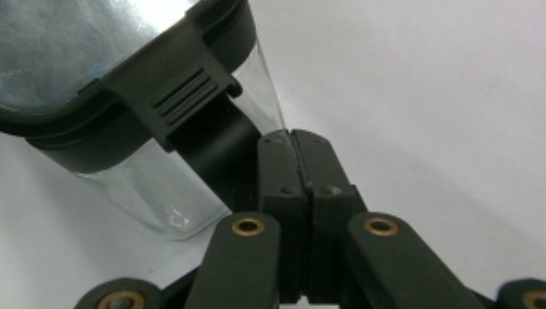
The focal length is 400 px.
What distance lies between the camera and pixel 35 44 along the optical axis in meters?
0.091

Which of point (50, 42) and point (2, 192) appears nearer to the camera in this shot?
point (50, 42)

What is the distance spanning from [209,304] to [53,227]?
0.162 m

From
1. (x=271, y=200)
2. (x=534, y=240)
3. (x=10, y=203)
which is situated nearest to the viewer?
(x=271, y=200)

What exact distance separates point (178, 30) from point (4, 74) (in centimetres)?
4.2

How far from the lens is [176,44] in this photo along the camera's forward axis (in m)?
0.094

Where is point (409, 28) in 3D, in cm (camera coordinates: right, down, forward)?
(6.8, -6.3, 19.9)

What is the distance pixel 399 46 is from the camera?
19.4 cm

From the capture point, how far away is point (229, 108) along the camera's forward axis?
0.295 ft

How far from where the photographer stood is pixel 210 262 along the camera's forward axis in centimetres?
6.0

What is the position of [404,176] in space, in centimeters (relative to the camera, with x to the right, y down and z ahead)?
(5.2, 0.9, 16.1)

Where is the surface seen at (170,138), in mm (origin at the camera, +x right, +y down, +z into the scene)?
(-24, -4, 94)

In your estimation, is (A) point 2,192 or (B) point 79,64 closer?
(B) point 79,64

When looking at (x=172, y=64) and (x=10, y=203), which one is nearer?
(x=172, y=64)

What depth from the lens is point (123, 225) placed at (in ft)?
0.576

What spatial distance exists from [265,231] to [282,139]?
27 mm

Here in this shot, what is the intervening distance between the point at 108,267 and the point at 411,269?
0.143 m

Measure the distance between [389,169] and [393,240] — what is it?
0.100m

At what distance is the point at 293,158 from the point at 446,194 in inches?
3.64

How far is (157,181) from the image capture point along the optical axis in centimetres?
13.5

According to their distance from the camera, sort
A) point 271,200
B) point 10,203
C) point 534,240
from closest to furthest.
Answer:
point 271,200 → point 534,240 → point 10,203

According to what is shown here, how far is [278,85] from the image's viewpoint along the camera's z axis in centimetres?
19.9

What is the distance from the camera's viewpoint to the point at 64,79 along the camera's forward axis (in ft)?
0.301
